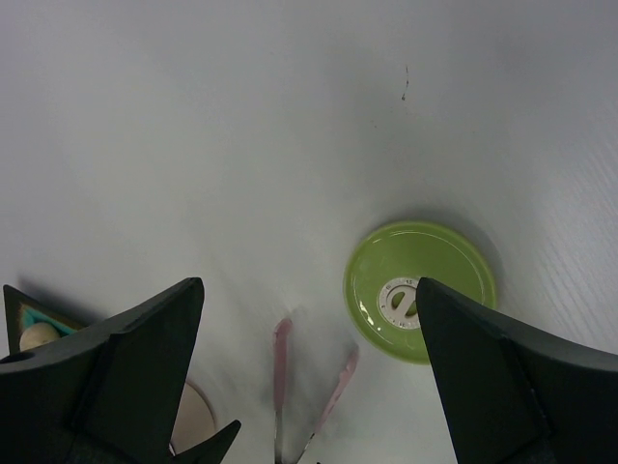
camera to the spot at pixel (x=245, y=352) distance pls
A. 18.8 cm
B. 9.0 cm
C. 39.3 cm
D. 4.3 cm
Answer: C
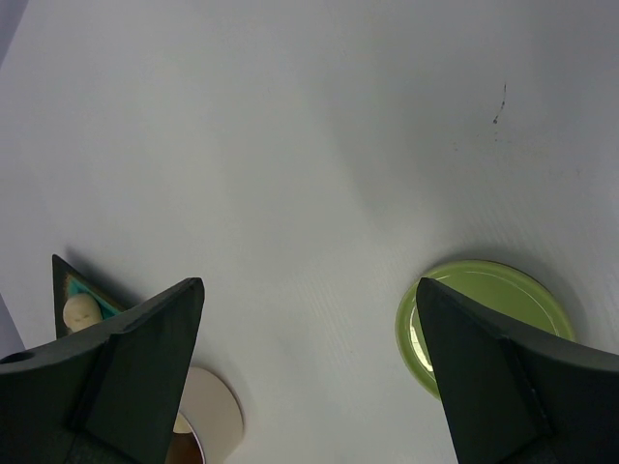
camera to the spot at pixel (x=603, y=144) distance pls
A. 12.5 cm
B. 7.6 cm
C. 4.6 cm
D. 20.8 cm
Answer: D
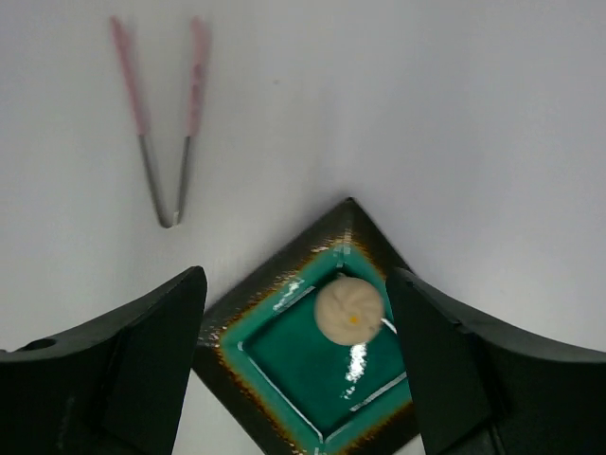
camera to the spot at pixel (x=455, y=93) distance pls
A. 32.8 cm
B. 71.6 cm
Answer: A
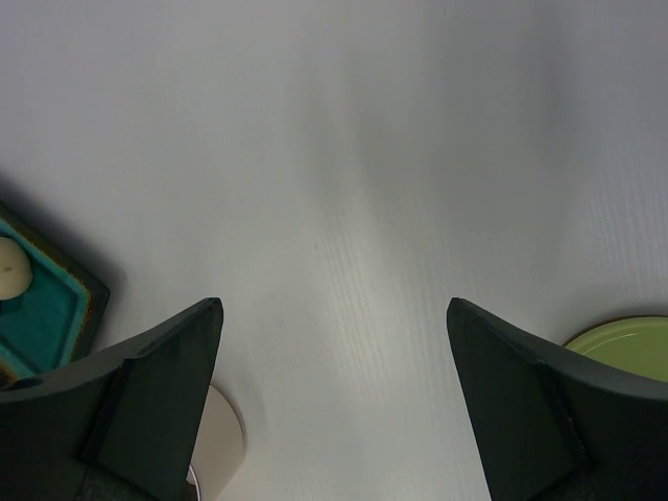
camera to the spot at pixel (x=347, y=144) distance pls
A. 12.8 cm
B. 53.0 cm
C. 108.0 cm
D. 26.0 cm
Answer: D
